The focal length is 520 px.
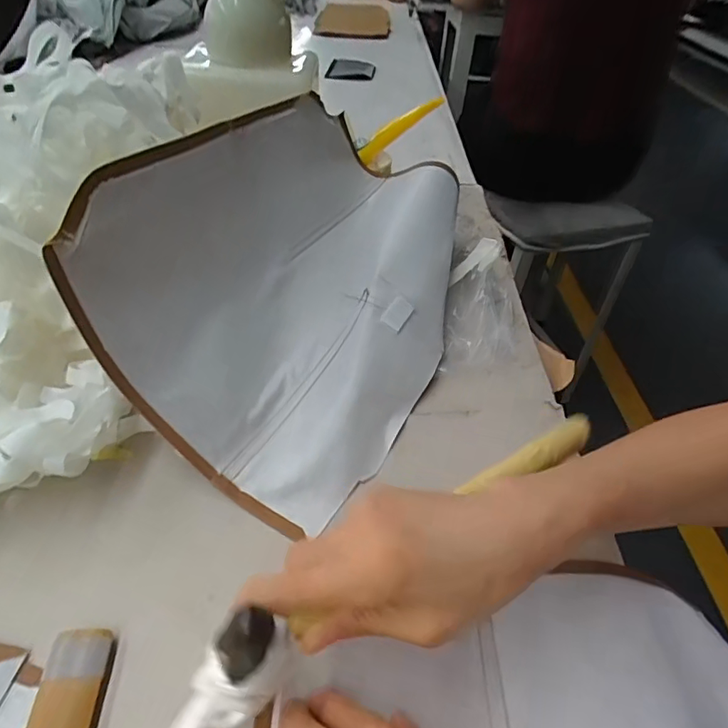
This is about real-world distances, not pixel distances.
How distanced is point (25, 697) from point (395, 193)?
530 mm

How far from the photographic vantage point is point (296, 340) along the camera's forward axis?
17.63 inches

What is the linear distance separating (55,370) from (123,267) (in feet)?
0.31

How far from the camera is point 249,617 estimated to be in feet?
0.73

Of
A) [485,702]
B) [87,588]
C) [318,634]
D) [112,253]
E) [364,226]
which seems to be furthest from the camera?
[364,226]

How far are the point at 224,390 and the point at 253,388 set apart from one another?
0.077ft

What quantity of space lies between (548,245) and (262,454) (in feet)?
2.87

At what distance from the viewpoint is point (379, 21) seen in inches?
64.84

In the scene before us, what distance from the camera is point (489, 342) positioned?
464 millimetres

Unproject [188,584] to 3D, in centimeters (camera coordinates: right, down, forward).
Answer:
(-10.6, 13.3, 31.3)

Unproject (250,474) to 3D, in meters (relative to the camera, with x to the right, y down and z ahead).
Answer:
(-0.080, 0.078, 0.364)

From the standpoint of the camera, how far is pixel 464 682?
0.910ft

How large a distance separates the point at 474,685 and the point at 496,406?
0.674 feet

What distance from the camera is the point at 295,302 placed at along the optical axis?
46.3 cm

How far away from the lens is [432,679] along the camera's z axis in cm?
27.8

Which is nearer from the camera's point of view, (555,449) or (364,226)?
(555,449)

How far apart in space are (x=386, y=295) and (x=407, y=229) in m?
0.14

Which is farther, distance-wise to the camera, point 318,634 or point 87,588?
point 87,588

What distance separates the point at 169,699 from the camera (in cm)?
27.0

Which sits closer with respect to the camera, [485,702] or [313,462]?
[485,702]

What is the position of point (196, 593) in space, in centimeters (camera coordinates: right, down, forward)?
(-10.0, 13.7, 30.8)

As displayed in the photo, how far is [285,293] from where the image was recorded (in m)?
0.47

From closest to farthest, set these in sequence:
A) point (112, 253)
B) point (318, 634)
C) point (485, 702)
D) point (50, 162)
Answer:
1. point (318, 634)
2. point (485, 702)
3. point (112, 253)
4. point (50, 162)
